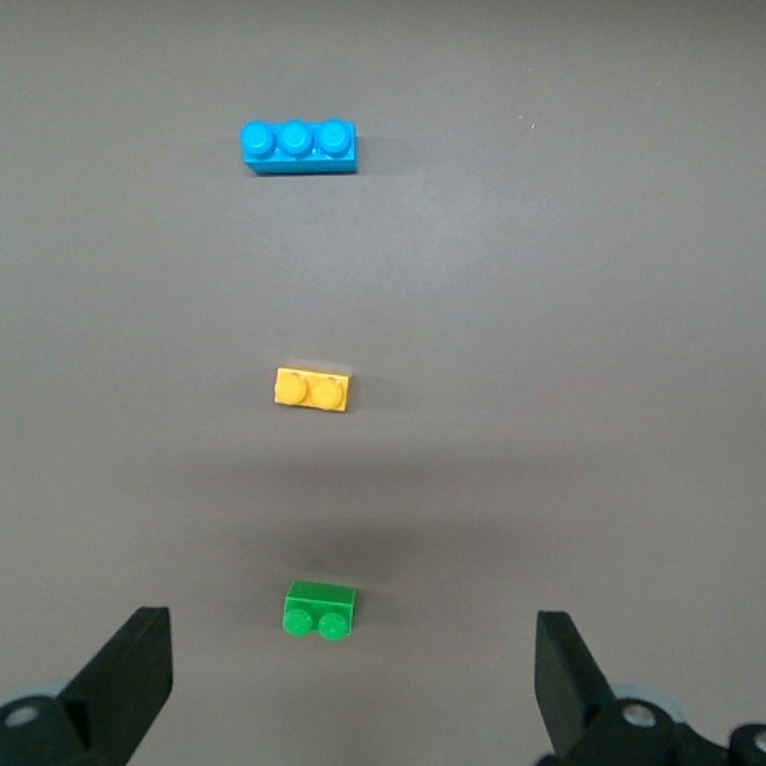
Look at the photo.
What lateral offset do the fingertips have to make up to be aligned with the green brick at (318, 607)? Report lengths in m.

0.061 m to the left

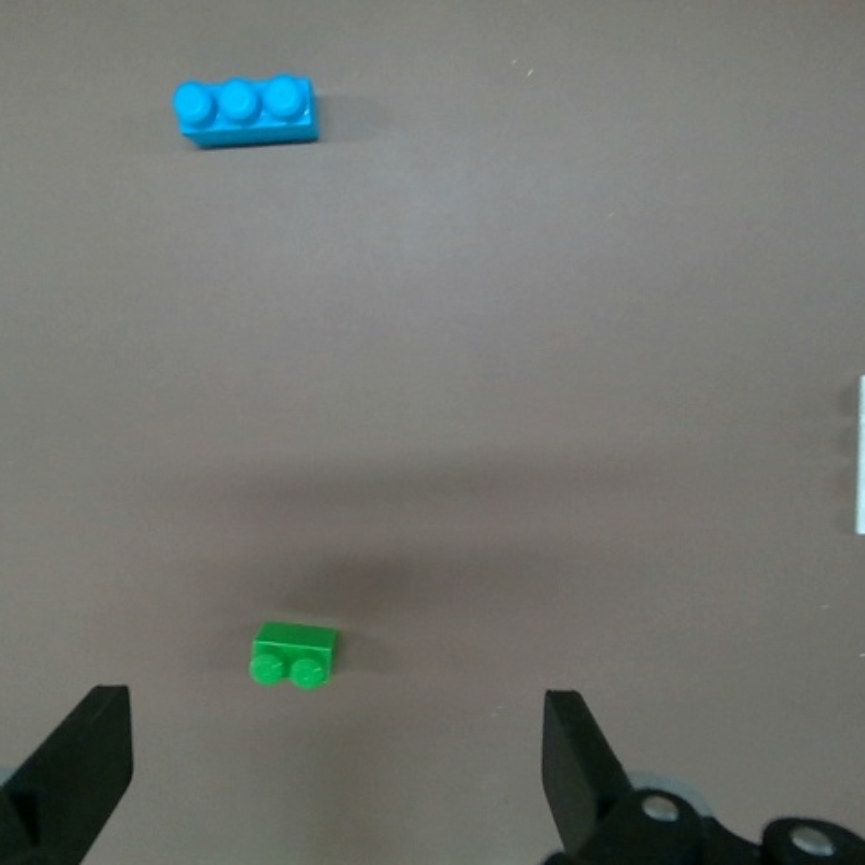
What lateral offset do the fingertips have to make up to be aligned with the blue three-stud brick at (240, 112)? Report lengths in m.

0.090 m to the left

